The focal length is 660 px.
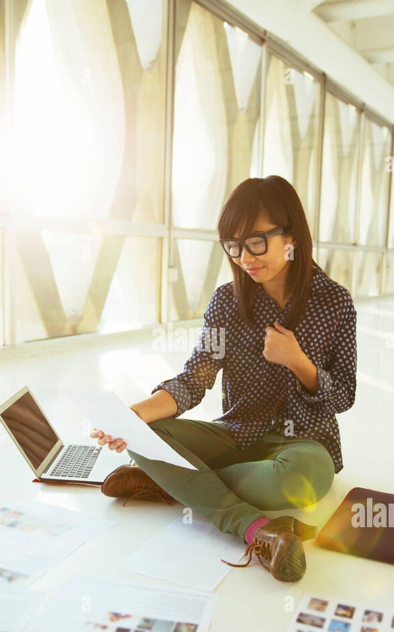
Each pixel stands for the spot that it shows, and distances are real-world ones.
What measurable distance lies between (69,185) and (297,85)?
4.72 meters

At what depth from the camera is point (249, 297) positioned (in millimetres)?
2144

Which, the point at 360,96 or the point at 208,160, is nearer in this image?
the point at 208,160

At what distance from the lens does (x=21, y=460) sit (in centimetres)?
252

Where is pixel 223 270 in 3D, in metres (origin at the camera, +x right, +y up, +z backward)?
(0.34, 0.57, -8.55)

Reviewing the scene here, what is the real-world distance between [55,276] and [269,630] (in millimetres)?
4440

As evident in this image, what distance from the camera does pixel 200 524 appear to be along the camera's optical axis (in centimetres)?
193

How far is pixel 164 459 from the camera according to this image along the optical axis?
68.2 inches

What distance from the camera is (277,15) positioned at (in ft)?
21.2

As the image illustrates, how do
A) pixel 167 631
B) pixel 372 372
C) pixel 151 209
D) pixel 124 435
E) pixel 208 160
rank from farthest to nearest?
pixel 208 160 → pixel 151 209 → pixel 372 372 → pixel 124 435 → pixel 167 631

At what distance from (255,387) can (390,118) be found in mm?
10055

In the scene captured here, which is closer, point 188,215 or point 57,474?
point 57,474

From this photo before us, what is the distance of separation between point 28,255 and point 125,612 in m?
4.03

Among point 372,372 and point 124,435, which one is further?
point 372,372

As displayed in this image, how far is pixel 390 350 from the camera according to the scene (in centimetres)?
596

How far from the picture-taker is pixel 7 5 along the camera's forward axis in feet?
15.0

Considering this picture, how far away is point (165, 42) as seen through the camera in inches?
247

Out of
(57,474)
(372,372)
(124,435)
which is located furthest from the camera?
(372,372)

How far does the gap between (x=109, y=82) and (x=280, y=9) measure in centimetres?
182

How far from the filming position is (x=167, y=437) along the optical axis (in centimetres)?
201

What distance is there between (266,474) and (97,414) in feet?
1.71

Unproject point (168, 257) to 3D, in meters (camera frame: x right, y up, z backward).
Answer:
(-0.28, 0.56, -6.49)

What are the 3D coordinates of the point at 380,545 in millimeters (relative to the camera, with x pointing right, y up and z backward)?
(509, -634, -1787)
